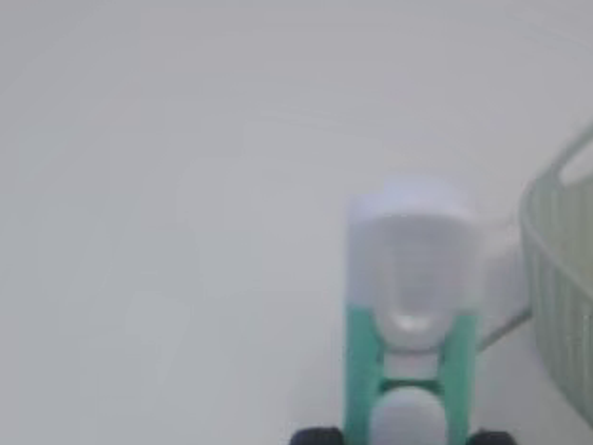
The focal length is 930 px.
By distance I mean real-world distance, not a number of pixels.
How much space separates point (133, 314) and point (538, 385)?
204 mm

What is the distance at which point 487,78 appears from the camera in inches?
23.31

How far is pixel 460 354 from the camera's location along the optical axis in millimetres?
103

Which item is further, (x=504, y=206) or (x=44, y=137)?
(x=44, y=137)

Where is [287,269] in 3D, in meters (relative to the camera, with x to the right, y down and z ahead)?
(-0.004, 0.024, 0.489)

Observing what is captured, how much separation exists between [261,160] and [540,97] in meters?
0.176

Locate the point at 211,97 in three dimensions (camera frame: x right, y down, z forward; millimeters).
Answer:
(-54, -81, 618)

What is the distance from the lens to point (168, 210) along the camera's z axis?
21.20 inches

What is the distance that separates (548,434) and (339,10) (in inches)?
15.31

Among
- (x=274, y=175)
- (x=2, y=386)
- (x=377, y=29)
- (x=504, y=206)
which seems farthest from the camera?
(x=377, y=29)

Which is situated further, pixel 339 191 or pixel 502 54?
pixel 502 54

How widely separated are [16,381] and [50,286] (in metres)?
0.063

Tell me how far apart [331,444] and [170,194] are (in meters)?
0.445

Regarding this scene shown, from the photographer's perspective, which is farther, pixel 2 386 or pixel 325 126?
pixel 325 126

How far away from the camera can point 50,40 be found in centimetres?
70.0

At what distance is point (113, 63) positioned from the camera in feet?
2.186

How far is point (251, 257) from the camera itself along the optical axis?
0.499 metres

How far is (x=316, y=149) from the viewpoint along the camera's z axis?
561mm

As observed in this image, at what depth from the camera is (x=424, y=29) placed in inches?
25.47

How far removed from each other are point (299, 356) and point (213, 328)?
0.160 ft

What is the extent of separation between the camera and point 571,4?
645 mm

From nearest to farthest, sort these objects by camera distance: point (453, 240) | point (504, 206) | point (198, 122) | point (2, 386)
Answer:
point (453, 240), point (2, 386), point (504, 206), point (198, 122)

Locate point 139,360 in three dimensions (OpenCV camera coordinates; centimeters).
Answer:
(-7.5, 6.6, 45.6)
